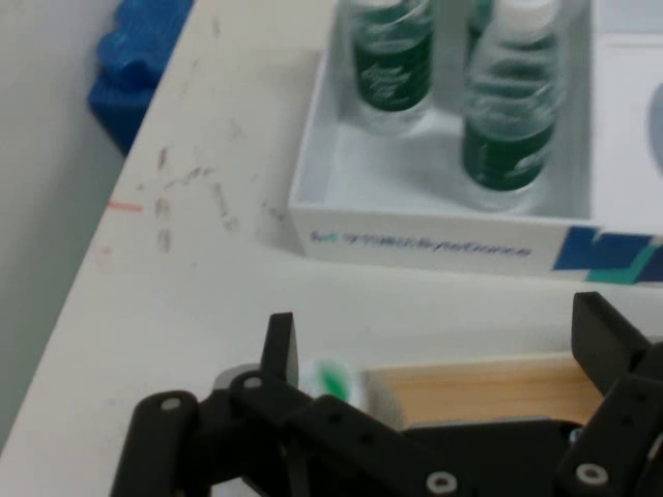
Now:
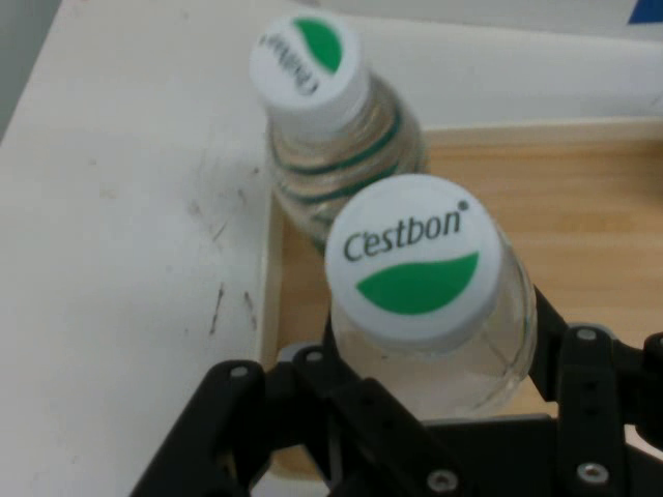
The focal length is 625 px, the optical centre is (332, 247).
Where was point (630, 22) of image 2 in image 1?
[554, 270]
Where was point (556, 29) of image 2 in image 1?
[497, 273]
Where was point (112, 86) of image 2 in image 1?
[129, 328]
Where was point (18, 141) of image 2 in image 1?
[44, 382]
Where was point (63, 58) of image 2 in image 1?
[86, 304]
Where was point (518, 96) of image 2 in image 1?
[472, 329]
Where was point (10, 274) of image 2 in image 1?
out of view
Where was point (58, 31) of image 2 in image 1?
[81, 280]
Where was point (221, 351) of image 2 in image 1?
out of view
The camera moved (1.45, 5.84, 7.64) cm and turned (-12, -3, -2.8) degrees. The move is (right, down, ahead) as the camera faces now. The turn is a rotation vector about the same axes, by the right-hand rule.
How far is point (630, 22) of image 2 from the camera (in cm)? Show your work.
In image 1: (554, 270)
Lens distortion: small
With the camera's turn undone = (554, 270) rotated by (12, 3, 2.8) degrees = (597, 149)
Shift in y = 149 - 22 = 127 px
Pixels from centre = 149 - 247 = -98 px
Depth = (focal length * move down - pixels from centre * move ahead) / shift = (625 * 5.84 - (-98) * 7.64) / 127 = (3650 - (-748.72)) / 127 = 4398.72 / 127 = 34.6 cm
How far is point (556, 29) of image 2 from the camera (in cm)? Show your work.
In image 1: (497, 273)
Lens distortion: small
With the camera's turn undone = (497, 273) rotated by (12, 3, 2.8) degrees = (537, 150)
Shift in y = 150 - 29 = 121 px
Pixels from centre = 150 - 247 = -97 px
Depth = (focal length * move down - pixels from centre * move ahead) / shift = (625 * 5.84 - (-97) * 7.64) / 121 = (3650 - (-741.08)) / 121 = 4391.08 / 121 = 36.3 cm
